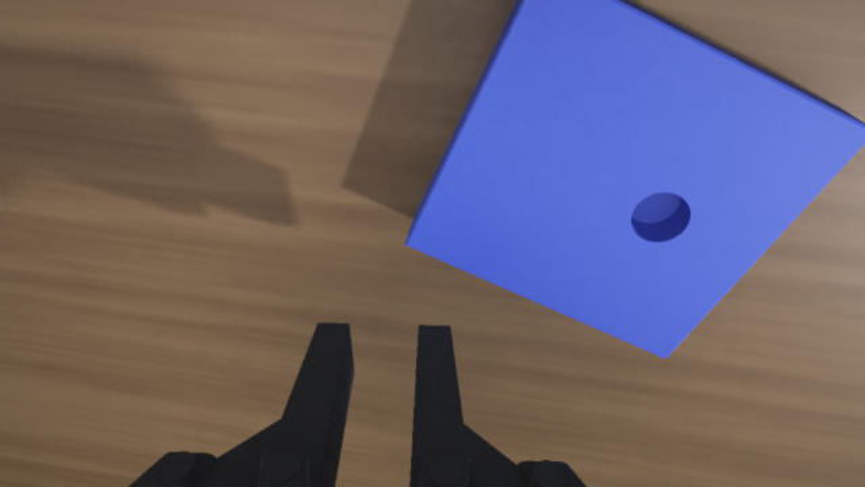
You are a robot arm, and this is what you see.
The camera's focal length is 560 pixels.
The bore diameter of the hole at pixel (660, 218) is 1.1 centimeters.
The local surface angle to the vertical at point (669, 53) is 90 degrees.
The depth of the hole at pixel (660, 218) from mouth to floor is 0.8 centimeters.
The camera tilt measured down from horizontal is 58 degrees.
